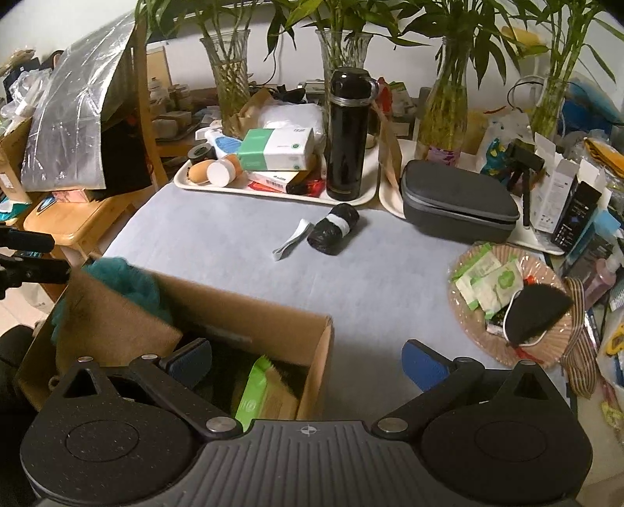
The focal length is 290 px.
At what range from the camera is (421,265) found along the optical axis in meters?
0.429

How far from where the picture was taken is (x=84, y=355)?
0.153 m

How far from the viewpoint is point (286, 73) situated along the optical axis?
95.8cm

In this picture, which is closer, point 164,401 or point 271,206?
point 164,401

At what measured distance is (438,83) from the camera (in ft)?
1.482

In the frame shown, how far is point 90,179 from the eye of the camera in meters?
0.566

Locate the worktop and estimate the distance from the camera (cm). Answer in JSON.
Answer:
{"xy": [234, 242], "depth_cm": 46.7}

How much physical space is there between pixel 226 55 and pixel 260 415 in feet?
2.124

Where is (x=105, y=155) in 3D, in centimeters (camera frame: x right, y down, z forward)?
(-52.9, -30.2, 58.5)

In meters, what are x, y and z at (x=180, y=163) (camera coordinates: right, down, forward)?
(-0.505, -0.425, 1.022)

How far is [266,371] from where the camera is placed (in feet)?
0.682

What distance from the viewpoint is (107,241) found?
0.679 metres

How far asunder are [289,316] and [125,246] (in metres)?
0.435

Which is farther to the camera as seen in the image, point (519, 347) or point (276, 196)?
point (276, 196)

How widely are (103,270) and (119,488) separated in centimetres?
21.9

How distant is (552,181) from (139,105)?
1012 millimetres

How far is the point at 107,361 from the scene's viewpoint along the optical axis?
157mm
